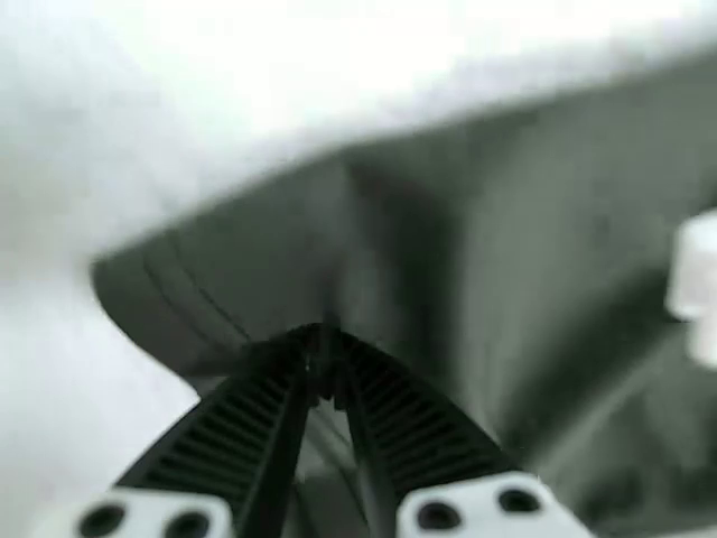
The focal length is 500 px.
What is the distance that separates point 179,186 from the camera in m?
0.10

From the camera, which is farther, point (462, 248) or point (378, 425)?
point (462, 248)

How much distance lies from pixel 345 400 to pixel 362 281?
3.0 centimetres

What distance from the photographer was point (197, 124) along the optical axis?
97mm

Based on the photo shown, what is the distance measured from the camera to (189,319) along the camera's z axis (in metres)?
0.12

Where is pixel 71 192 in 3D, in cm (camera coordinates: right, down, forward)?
(-5.8, -1.5, 10.3)

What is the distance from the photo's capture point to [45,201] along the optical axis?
0.10m

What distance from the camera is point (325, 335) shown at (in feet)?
0.41

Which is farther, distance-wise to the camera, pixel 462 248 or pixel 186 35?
pixel 462 248

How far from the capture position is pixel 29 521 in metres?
0.17

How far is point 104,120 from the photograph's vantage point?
96mm

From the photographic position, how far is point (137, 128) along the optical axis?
97mm

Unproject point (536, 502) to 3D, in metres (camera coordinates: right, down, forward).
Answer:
(0.026, 0.035, 0.076)

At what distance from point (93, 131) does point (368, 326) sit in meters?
0.08

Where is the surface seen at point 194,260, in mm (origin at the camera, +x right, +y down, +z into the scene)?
(-37, -2, 115)

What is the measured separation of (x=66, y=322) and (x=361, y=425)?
76mm

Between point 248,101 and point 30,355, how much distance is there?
0.09m

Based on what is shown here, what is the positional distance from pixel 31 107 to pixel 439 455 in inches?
3.83

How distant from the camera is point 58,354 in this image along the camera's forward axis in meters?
0.13

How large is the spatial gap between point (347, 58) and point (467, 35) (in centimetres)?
2.2

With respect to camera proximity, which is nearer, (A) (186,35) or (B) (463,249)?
(A) (186,35)
